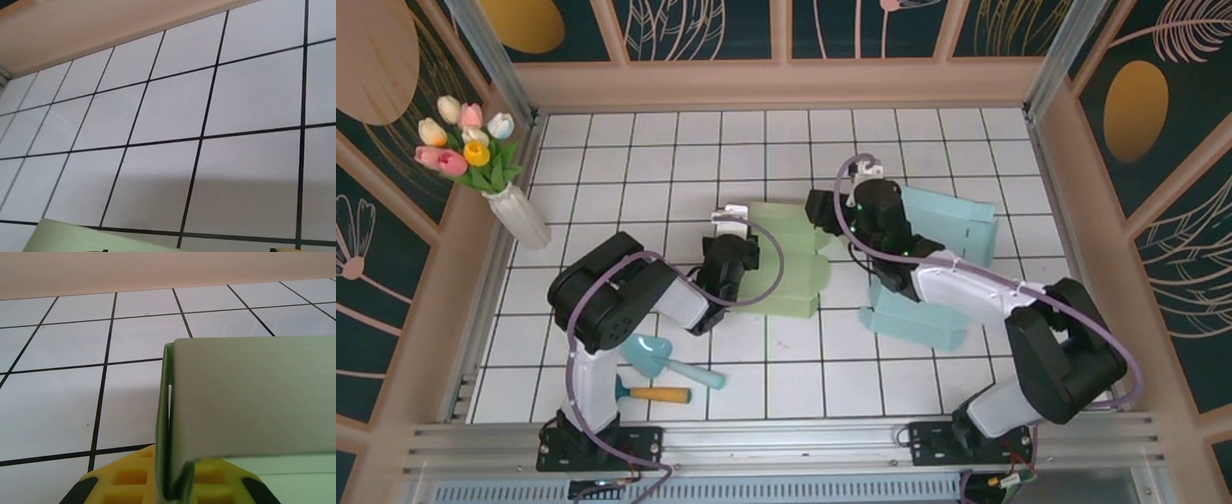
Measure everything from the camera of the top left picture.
Which is nearer in depth, the spot at (283, 105) or the spot at (249, 52)?
[A] the spot at (283, 105)
[B] the spot at (249, 52)
Answer: [A] the spot at (283, 105)
For this image, determine the depth of the spot at (143, 70).
[A] 0.756 meters
[B] 0.462 meters
[C] 0.282 meters
Answer: [B] 0.462 meters
Determine whether the spot at (274, 158) is positioned farther from the camera than the spot at (287, 68).
[A] No
[B] Yes
Answer: [A] No
